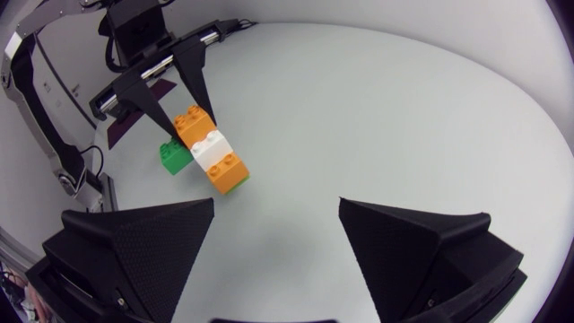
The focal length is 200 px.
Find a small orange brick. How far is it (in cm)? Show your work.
Pixel: (228, 171)
Edges: (213, 183), (241, 162)
Size in the image = √((241 - 213)² + (183 - 162)²) = 35 px
True size ≈ 3.0 cm
Distance from the camera = focal length × true size / size in the image = 200 × 3.0 / 35 = 17.1 cm
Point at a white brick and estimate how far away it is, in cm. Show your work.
Pixel: (210, 149)
Edges: (196, 160), (225, 138)
Size in the image = √((225 - 196)² + (160 - 138)²) = 36 px
True size ≈ 3.1 cm
Distance from the camera = focal length × true size / size in the image = 200 × 3.1 / 36 = 17.2 cm
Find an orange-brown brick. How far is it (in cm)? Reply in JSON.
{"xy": [194, 125], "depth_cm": 16.3}
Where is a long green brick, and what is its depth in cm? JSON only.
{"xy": [176, 156], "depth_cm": 17.8}
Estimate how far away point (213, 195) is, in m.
0.30
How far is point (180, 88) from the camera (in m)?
0.62
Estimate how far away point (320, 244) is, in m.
0.21
